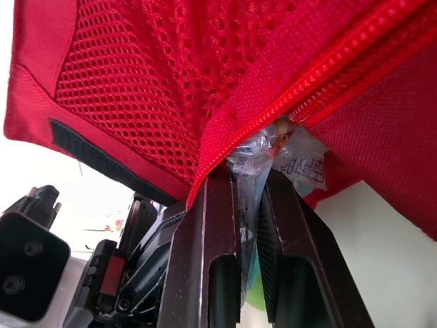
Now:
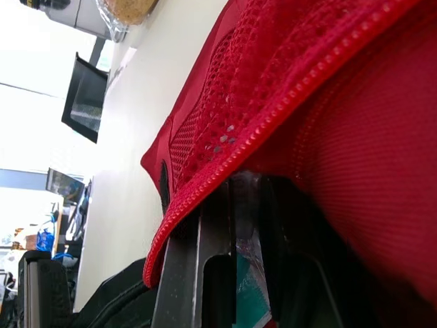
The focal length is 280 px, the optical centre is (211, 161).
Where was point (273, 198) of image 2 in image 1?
on the gripper
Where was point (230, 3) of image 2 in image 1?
out of view
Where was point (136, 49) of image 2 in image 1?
hidden
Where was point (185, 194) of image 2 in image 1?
on the gripper
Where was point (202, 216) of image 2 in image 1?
on the gripper
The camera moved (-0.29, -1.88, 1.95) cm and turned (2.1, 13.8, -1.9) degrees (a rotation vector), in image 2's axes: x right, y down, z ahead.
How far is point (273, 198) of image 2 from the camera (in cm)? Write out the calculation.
Same point in image 1: it moves with the camera, so can't triangulate
Estimated depth: about 6.9 cm
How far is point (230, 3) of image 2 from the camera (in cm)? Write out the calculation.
Same point in image 1: out of view, so can't triangulate
Estimated depth: about 15.5 cm
